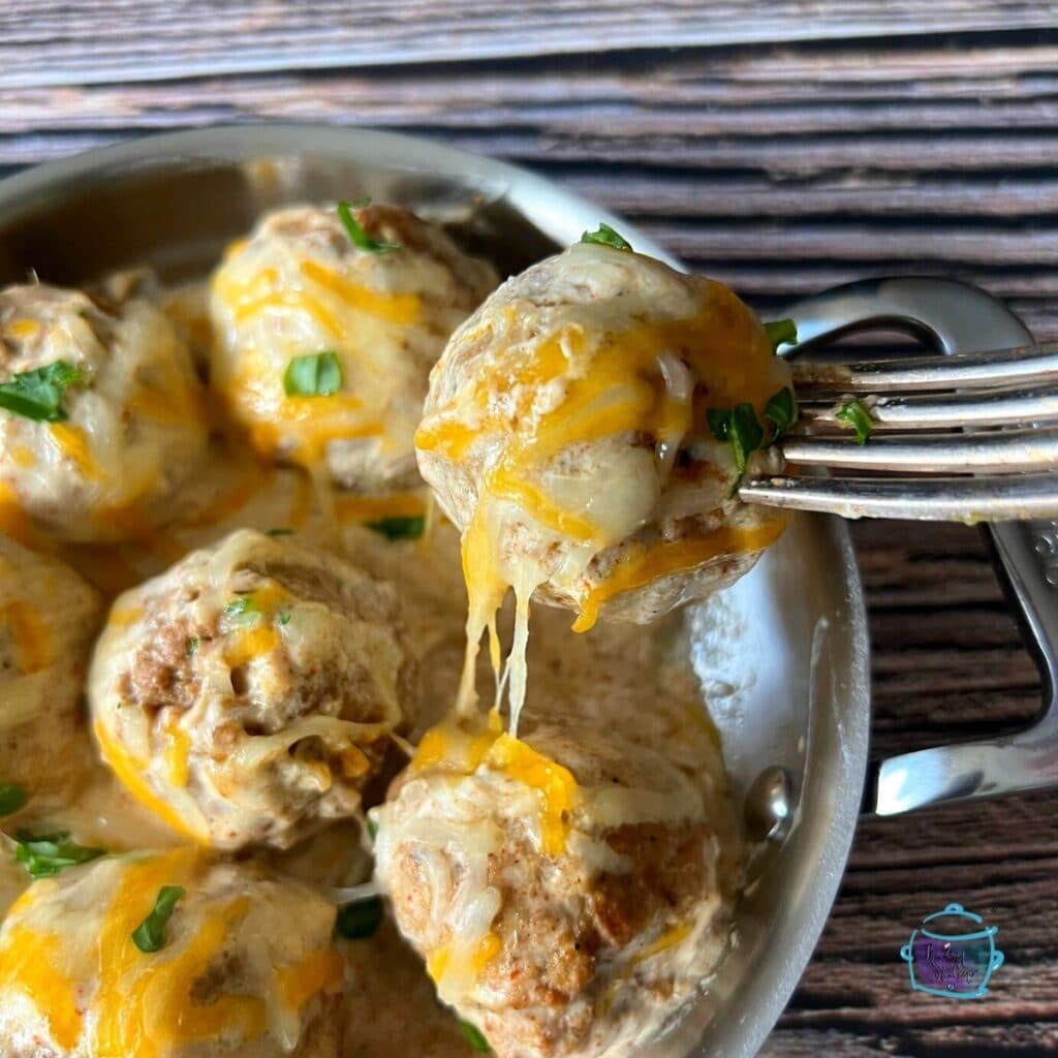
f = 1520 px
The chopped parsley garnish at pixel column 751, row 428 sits 17cm from the camera.
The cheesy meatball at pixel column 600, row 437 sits 16cm from the camera.
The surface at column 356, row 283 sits 20cm from the camera.
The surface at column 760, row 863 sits 20cm from the camera.
